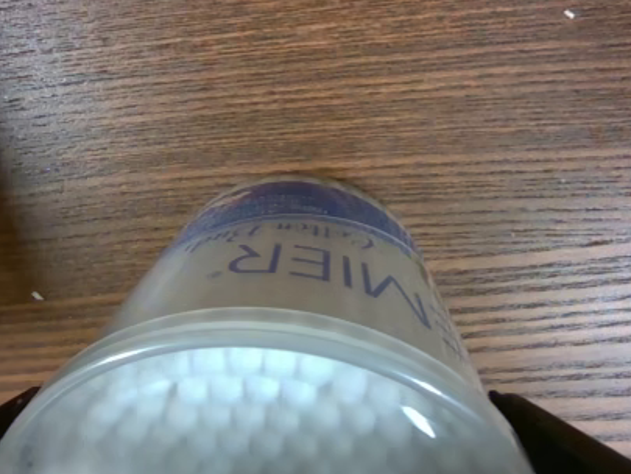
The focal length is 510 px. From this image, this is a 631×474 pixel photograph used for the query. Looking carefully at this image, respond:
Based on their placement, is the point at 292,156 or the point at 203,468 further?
the point at 292,156

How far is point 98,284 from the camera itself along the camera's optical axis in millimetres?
146

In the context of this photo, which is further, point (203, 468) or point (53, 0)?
point (53, 0)

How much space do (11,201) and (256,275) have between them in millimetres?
103

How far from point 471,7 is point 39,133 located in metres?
0.113

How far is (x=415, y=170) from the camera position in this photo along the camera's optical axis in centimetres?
13.1

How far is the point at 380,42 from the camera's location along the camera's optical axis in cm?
12.0

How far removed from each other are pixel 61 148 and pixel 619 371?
0.557 ft

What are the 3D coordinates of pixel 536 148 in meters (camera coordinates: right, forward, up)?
(0.055, 0.129, 0.022)

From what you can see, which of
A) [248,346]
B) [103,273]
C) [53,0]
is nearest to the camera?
[248,346]

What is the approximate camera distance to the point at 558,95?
0.124m

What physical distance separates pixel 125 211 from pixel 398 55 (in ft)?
0.272

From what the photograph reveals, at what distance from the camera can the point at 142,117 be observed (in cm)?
12.8

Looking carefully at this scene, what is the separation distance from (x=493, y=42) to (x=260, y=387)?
100 millimetres

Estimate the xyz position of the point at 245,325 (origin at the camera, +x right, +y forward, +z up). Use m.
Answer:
(-0.008, 0.059, -0.010)

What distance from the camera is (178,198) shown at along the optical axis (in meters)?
0.136

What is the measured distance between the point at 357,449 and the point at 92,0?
0.384 feet

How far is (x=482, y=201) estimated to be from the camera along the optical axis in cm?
13.4

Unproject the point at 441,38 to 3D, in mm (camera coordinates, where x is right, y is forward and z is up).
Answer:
(29, 120, 47)

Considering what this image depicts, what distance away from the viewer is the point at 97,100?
0.127 meters

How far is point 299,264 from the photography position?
0.253 feet

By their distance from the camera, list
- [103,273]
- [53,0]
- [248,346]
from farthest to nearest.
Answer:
1. [103,273]
2. [53,0]
3. [248,346]

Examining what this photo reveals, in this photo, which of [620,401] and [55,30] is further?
[620,401]
